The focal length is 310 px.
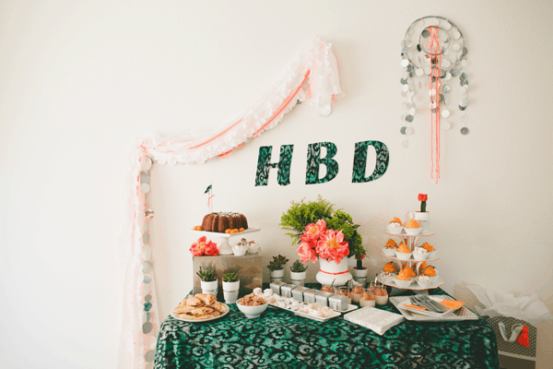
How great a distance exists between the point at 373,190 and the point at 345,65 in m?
0.80

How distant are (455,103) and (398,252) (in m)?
0.98

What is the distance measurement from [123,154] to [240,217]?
96 cm

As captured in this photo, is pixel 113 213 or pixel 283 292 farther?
pixel 113 213

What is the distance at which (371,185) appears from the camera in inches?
75.8

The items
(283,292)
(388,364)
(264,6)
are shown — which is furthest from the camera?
(264,6)

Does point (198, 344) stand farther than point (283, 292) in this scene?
No

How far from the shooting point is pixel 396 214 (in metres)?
1.91

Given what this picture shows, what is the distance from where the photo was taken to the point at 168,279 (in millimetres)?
2047

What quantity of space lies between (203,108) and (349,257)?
4.26 feet

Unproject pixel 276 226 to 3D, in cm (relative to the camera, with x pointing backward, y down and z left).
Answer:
(-198, 26, 0)

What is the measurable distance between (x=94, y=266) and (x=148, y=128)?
990mm

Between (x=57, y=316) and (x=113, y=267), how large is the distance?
0.53 metres

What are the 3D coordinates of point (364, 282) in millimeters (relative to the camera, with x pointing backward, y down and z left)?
(-1774, 555, -498)

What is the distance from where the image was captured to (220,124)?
78.1 inches

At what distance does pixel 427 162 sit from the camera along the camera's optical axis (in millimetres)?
1896

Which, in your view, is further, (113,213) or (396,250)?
(113,213)

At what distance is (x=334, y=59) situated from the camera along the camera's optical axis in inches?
74.2

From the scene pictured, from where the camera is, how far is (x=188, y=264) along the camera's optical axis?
2.04 meters

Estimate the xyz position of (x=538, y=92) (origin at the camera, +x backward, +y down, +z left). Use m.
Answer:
(-1.83, -0.54, -1.53)

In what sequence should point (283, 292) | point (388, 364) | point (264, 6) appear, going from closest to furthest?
1. point (388, 364)
2. point (283, 292)
3. point (264, 6)

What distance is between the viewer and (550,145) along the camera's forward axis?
5.99ft

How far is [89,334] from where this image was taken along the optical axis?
211cm
